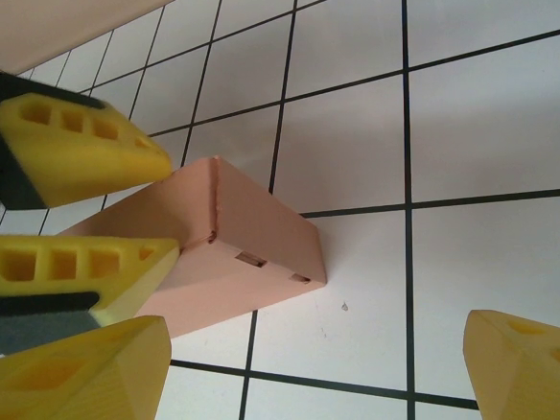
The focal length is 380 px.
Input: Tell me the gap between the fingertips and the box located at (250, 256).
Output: The box located at (250, 256) lies roughly 77 millimetres from the fingertips.
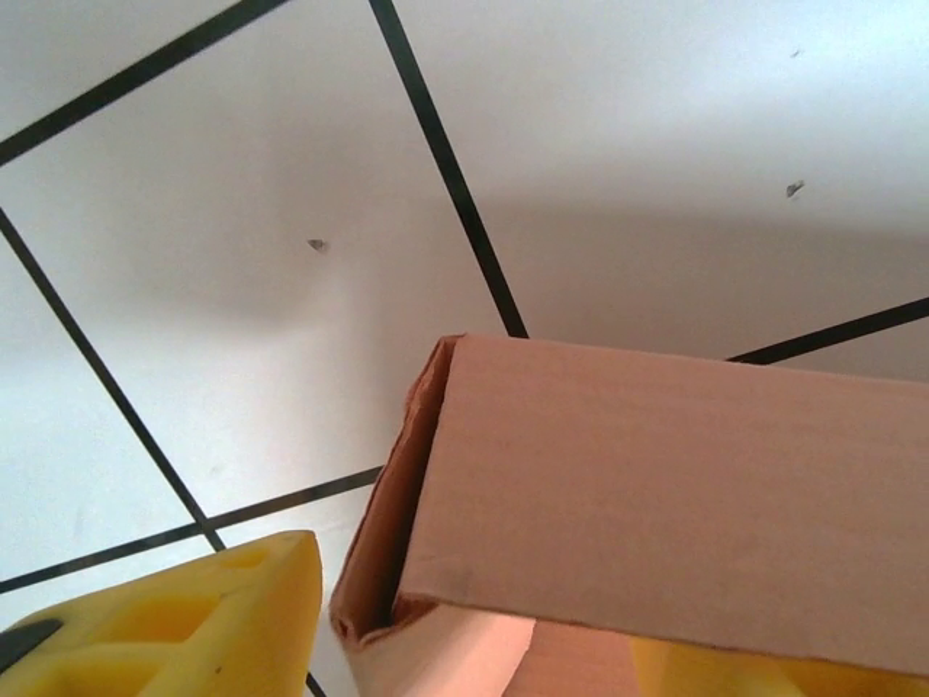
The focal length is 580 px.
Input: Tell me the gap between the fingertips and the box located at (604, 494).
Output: The box located at (604, 494) lies roughly 36 millimetres from the fingertips.
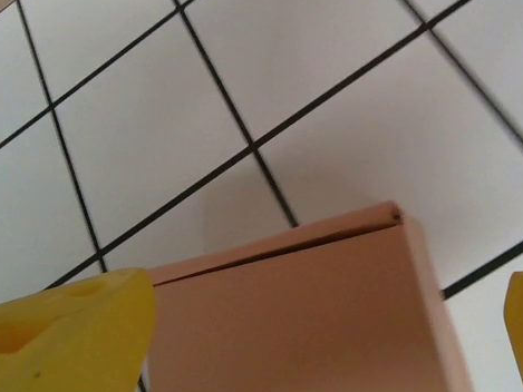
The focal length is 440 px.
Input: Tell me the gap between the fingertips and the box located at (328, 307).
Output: The box located at (328, 307) lies roughly 52 millimetres from the fingertips.
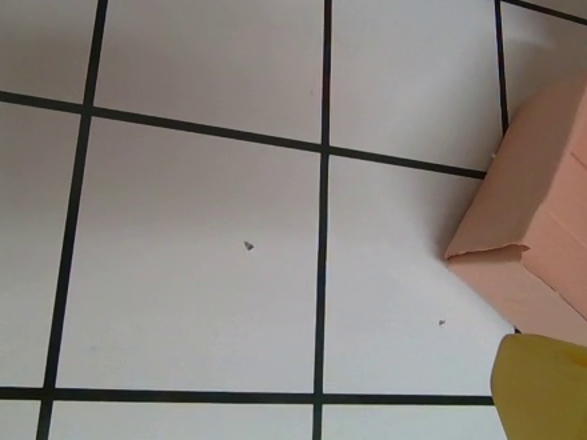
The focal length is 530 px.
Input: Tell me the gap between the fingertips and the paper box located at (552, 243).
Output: The paper box located at (552, 243) lies roughly 223 millimetres from the fingertips.
